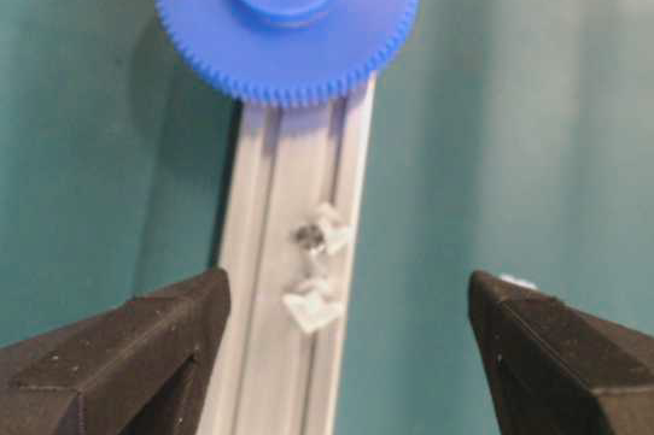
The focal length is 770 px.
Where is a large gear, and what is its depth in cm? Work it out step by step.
Position in the image: (287, 40)
Endpoints: (171, 40), (404, 40)
Size in the image = 404 − 171 = 233 px
Physical size ≈ 9.7 cm
Depth = focal length × physical size ÷ size in the image = 770 × 9.7 ÷ 233 = 32.1 cm
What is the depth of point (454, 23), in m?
0.364
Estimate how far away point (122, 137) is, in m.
0.355
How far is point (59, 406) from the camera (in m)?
0.091
